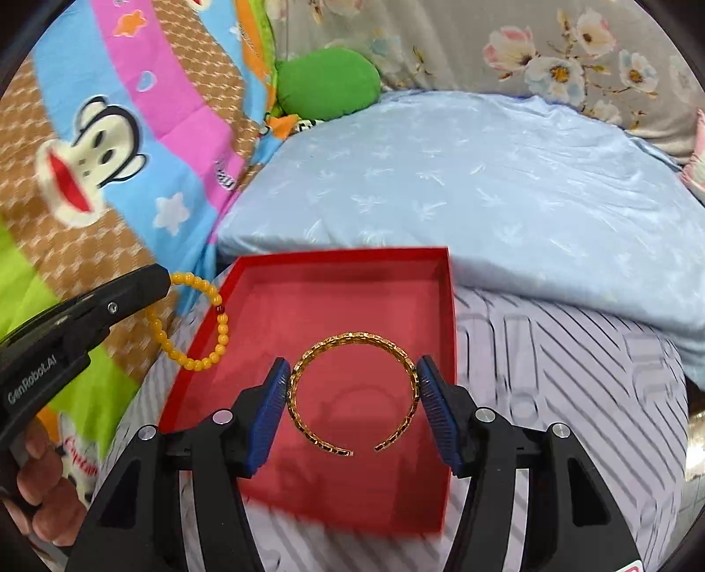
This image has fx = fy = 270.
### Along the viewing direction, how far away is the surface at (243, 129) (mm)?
455 millimetres

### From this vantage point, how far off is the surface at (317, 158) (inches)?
18.9 inches

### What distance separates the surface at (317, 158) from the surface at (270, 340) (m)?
0.374 metres

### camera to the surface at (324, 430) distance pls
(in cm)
20.7 centimetres

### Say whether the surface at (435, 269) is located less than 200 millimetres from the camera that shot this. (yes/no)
No

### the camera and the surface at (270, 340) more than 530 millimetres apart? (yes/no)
No

